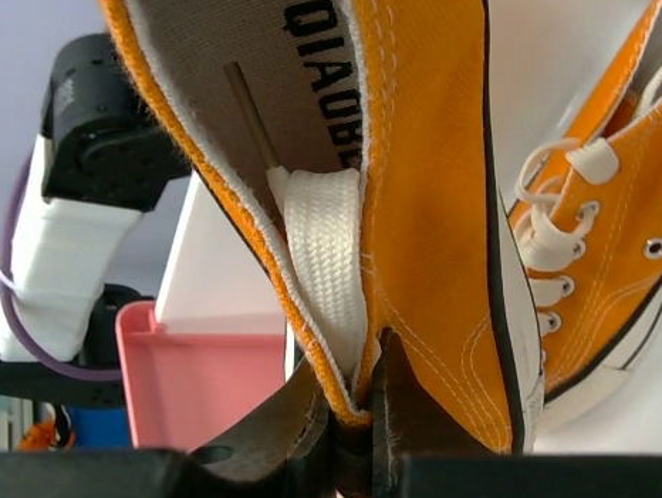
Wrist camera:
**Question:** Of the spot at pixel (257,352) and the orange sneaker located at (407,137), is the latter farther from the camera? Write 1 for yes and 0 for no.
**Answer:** 0

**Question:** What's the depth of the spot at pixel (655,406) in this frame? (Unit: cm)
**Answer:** About 21.5 cm from the camera.

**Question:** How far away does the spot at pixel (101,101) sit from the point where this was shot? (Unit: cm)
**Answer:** Maybe 27.9 cm.

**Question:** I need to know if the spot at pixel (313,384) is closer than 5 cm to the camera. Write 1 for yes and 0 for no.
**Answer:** 0

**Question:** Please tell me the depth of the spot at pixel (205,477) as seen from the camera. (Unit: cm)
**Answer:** Looks like 3.7 cm.

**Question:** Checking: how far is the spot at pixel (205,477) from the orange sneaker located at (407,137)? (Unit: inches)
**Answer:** Just about 3.1 in.

